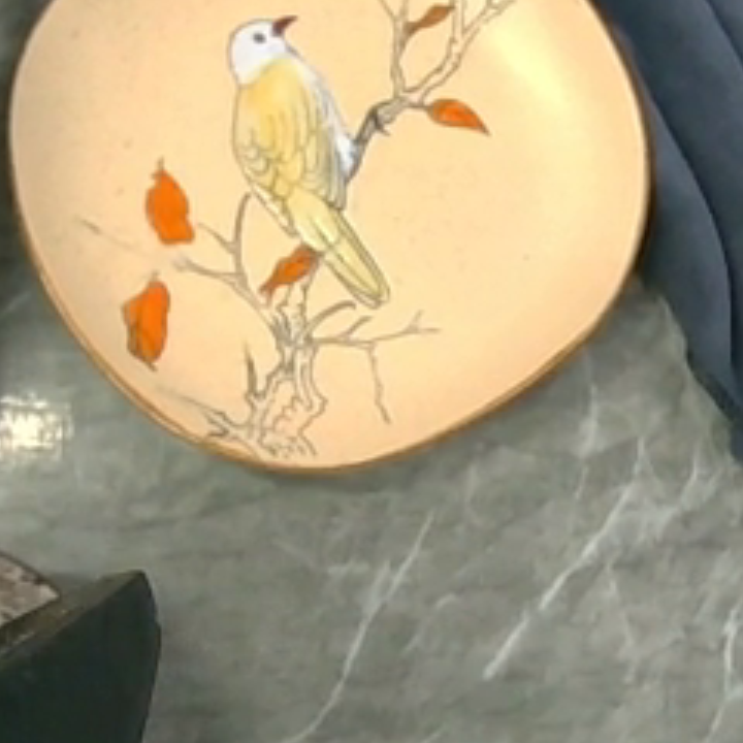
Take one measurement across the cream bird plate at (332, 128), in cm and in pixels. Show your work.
Actual span ≈ 19.8 cm
Opposite edges: (59, 311), (591, 7)
Apparent span = √((591 − 59)² + (311 − 7)²) = 613 px
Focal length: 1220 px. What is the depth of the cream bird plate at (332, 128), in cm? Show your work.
Depth = focal length × actual span ÷ apparent span = 1220 × 19.8 ÷ 613 = 39.4 cm
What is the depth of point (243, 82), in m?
0.405
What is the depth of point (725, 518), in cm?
42.6
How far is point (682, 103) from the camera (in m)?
0.419
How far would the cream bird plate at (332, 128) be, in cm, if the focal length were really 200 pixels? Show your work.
Depth = focal length × actual span ÷ apparent span = 200 × 19.8 ÷ 613 = 6.5 cm
